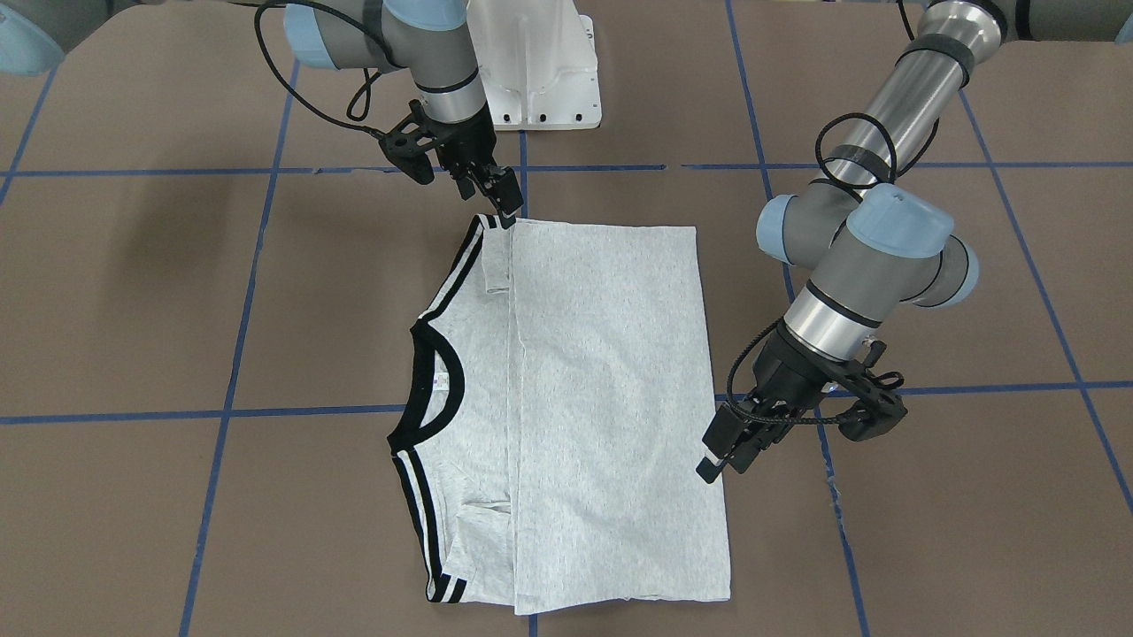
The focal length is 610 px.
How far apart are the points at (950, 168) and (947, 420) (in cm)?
46.0
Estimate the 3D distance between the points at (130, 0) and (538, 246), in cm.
60.7
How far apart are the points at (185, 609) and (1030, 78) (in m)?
1.59
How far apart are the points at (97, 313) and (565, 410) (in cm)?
67.3
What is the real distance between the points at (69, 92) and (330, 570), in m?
0.92
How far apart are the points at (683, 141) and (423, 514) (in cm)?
72.1
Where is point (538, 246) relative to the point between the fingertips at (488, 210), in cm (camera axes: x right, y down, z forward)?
6.9, 4.5, 5.2
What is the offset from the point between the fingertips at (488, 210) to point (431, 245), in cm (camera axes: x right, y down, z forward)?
-9.4, 4.3, 6.1
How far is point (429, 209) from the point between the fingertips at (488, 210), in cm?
14.0
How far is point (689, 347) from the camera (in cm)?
86.4
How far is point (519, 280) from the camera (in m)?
0.90
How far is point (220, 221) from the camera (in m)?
0.93
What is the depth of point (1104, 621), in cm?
75.1
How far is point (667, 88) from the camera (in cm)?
108.8
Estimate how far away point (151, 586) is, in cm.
72.2
